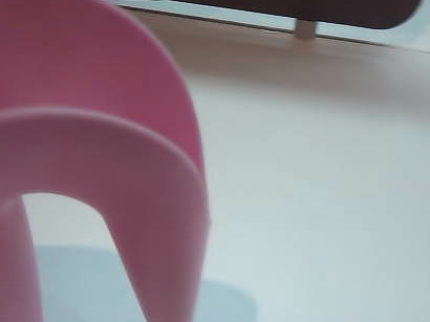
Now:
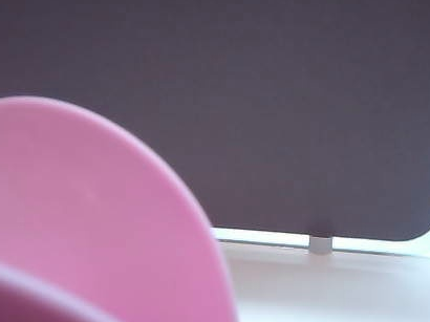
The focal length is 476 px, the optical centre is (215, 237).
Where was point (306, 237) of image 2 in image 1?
[293, 20]
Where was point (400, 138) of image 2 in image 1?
out of view
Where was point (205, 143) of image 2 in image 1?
out of view
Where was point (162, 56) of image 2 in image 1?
out of view
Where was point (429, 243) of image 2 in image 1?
[409, 33]
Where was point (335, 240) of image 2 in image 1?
[319, 25]
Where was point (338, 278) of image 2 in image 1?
[317, 64]
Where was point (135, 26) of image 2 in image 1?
out of view
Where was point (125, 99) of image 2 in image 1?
out of view
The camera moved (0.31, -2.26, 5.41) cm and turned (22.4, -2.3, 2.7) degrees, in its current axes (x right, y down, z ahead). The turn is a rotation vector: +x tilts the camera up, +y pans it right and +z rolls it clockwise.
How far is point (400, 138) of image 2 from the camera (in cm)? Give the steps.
Match in image 1: out of view, so can't triangulate
Estimated depth ≈ 39.7 cm
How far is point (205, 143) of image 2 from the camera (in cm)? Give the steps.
Match in image 1: out of view, so can't triangulate
Estimated depth ≈ 43.9 cm
